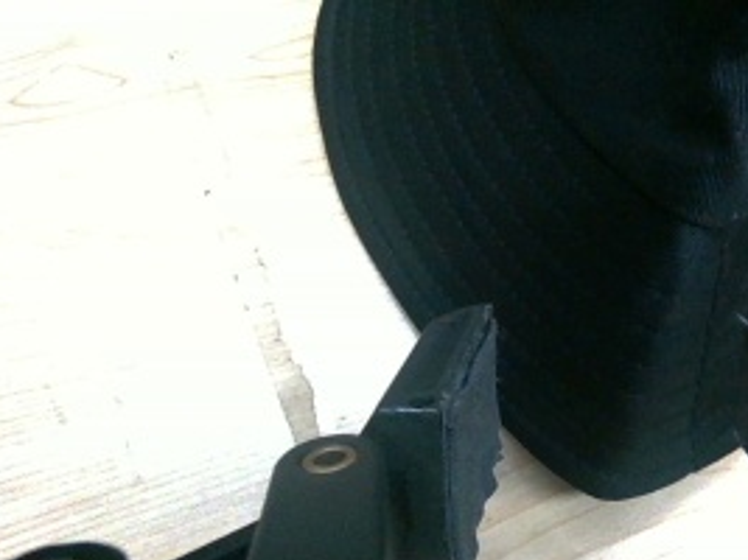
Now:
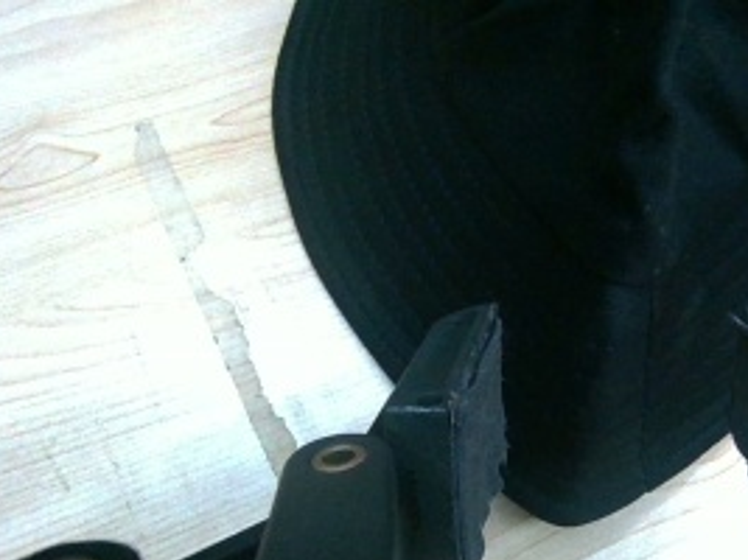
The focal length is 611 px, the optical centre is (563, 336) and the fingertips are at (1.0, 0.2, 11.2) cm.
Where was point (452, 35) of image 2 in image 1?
out of view
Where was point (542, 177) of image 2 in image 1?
[607, 116]
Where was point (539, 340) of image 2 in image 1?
[592, 292]
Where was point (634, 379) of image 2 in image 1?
[696, 340]
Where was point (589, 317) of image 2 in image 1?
[657, 261]
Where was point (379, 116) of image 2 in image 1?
[428, 58]
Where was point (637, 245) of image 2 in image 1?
[720, 180]
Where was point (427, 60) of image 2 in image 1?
[484, 1]
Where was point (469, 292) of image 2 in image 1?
[515, 241]
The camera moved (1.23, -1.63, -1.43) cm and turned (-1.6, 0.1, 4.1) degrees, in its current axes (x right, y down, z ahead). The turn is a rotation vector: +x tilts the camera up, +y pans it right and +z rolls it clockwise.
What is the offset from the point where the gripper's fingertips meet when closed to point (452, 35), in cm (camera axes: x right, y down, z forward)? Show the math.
In image 1: out of view, so can't triangulate
Depth ≈ 17.2 cm
Right of the camera = (x − centre x) × depth ÷ focal length = (452 − 563) × 17.2 ÷ 611 = -3.1 cm
Down from the camera = (y − centre y) × depth ÷ focal length = (35 − 336) × 17.2 ÷ 611 = -8.5 cm
From the fingertips = (right, down, depth) − fingertips = (-3.1, -8.5, 17.2) − (1.0, 0.2, 11.2) = (-4.1, -8.7, 6.0) cm
Between the fingers? no
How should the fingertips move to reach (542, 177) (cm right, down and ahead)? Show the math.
In image 1: (607, 116)
Lens distortion: small
Corrected for the turn = (607, 116) rotated by (1.6, -0.1, -4.1) degrees = (590, 94)
Shift in y = 94 − 177 = -83 px
Pixels from centre = 94 − 336 = -242 px
Depth = (focal length × move down − pixels from centre × move ahead) ÷ shift = (611 × (-1.63) − (-242) × (-1.43)) ÷ (-83) = (-995.93 − 346.06) ÷ (-83) = -1341.99 ÷ (-83) = 16.2 cm
Right of the camera = (x − centre x) × depth ÷ focal length = (542 − 563) × 16.2 ÷ 611 = -0.6 cm
Down from the camera = (y − centre y) × depth ÷ focal length = (177 − 336) × 16.2 ÷ 611 = -4.2 cm
From the fingertips = (right, down, depth) − fingertips = (-0.6, -4.2, 16.2) − (1.0, 0.2, 11.2) = (-1.6, -4.4, 5.0) cm
Between the fingers? no
